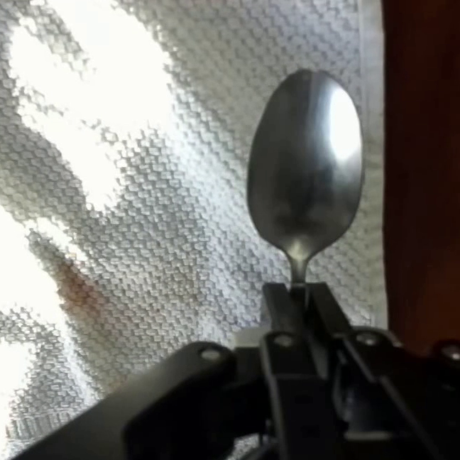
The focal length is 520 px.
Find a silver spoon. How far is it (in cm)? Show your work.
Pixel: (305, 176)
Edge pixels: (299, 285), (311, 71)
Size in the image = √((311 − 299)² + (285 − 71)²) = 214 px
True size ≈ 6.4 cm
Depth = focal length × true size ÷ size in the image = 520 × 6.4 ÷ 214 = 15.6 cm
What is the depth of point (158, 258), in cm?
23.4
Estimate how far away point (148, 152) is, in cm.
21.3
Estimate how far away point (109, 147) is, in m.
0.215
